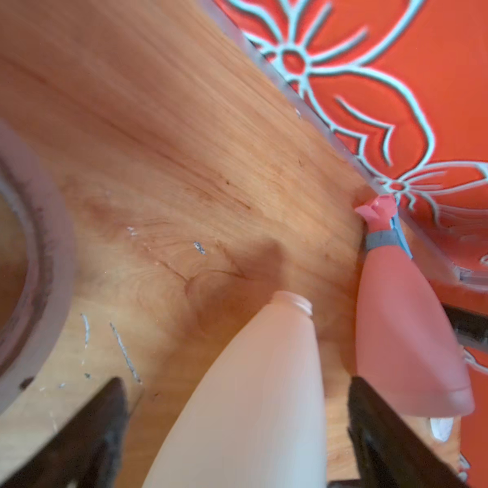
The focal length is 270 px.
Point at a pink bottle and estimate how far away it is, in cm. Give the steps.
Location: (409, 358)
Edges: (356, 332), (437, 299)
Apparent size = sqrt((437 - 356)^2 + (332 - 299)^2) = 87 px
Physical size ≈ 7.5 cm
Distance = focal length * physical size / apparent size = 270 * 7.5 / 87 = 23.3 cm
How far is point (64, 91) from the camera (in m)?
0.119
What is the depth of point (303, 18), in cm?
19.4
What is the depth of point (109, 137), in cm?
13.1
